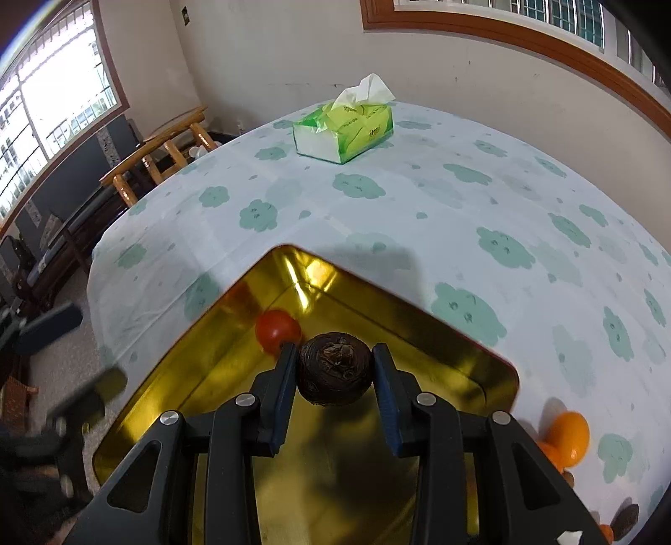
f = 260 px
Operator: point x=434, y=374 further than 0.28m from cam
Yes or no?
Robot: no
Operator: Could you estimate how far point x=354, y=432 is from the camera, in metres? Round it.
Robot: approximately 0.14m
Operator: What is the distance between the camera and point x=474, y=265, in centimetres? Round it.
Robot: approximately 20cm
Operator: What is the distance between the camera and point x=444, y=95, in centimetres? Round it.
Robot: approximately 55cm
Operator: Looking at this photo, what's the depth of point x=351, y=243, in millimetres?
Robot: approximately 232mm
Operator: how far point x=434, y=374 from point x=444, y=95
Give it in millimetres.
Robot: approximately 774mm
